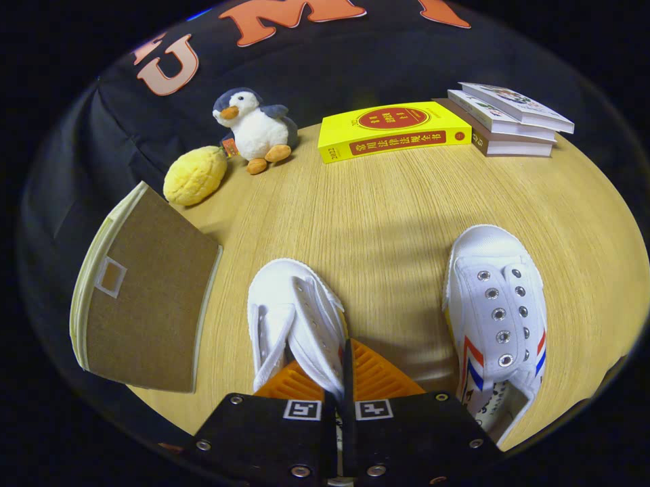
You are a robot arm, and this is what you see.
distant one of the wooden table located at <385, 216>, the spot at <512, 281>: the wooden table located at <385, 216>
the spot at <165, 159> vs the spot at <414, 355> nearer camera: the spot at <414, 355>
point-to-point distance the wooden table located at <385, 216>–the spot at <512, 281>: 6.6 inches
lens-to-spot at <229, 120> distance: 13.5 inches
